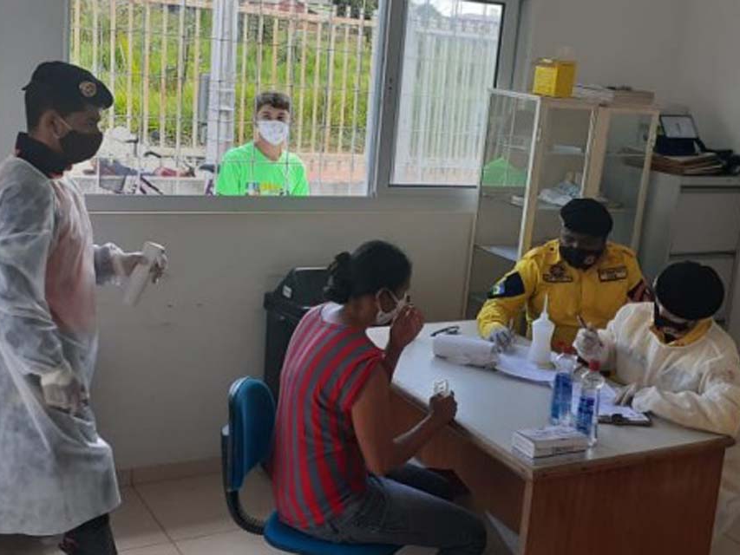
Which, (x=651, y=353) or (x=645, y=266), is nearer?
(x=651, y=353)

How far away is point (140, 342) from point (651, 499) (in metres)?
1.93

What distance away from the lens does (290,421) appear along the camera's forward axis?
2303mm

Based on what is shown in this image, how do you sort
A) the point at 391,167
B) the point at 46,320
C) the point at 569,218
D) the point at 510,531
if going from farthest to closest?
the point at 391,167
the point at 569,218
the point at 510,531
the point at 46,320

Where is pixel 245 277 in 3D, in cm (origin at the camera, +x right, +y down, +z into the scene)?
(-48, 0, 362)

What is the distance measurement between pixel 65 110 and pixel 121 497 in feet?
5.28

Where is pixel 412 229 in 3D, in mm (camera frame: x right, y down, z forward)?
(178, -201, 3934)

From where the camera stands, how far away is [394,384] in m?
2.63

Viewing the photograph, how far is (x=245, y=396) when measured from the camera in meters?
2.31

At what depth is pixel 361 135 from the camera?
3.87 meters

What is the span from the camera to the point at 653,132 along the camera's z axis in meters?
3.98

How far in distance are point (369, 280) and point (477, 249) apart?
1914 mm

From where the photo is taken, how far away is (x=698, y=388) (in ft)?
8.60

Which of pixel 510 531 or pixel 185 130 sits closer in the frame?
pixel 510 531

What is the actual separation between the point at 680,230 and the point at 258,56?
6.35ft

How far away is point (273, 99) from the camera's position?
3.60 metres

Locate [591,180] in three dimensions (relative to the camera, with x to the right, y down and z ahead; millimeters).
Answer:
(916, -400, 3886)

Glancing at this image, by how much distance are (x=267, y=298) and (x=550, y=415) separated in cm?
148

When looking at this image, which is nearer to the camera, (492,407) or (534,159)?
(492,407)

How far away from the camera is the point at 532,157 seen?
376cm

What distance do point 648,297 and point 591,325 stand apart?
0.25 m

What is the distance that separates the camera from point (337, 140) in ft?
12.5

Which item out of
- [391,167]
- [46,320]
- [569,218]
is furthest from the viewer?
[391,167]
